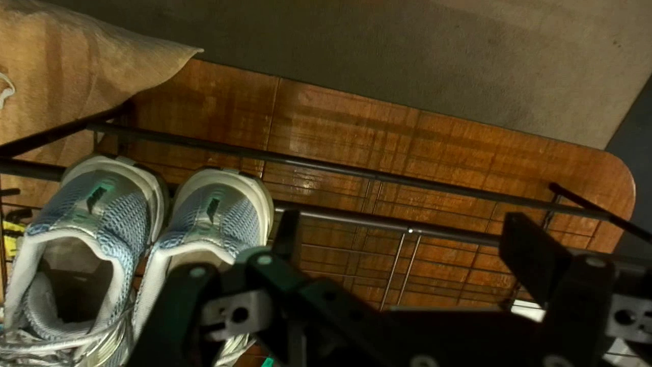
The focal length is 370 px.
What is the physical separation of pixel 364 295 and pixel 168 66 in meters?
0.57

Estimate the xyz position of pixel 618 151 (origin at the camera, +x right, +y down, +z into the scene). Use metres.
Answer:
(1.212, -0.139, 1.564)

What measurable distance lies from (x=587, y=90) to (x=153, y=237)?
1.69m

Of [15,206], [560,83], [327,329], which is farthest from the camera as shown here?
[560,83]

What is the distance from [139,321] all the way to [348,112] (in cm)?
47.2

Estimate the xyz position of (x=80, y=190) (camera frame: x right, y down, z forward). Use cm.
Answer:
(-17.3, 0.4, 26.1)

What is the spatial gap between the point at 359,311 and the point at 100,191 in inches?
9.68

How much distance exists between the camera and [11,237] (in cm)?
64.7

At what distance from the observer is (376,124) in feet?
2.17

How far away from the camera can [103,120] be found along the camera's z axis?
1.695 ft

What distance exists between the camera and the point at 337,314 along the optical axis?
85 mm

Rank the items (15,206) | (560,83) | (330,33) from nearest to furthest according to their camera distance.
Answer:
(15,206)
(330,33)
(560,83)

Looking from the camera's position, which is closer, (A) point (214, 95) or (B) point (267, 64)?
(A) point (214, 95)

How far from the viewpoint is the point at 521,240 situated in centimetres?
14.2

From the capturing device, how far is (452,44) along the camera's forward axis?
136.1 centimetres

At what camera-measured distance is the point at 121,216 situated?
264 millimetres

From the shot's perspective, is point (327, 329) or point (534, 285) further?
point (534, 285)

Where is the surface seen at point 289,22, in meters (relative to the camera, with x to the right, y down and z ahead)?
(-0.136, -0.560, 1.284)

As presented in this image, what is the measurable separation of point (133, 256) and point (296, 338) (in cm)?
23.0

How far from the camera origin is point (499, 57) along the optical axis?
4.576 feet

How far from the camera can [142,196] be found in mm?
292

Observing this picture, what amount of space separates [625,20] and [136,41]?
5.416ft

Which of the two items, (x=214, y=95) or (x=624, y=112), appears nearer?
(x=214, y=95)
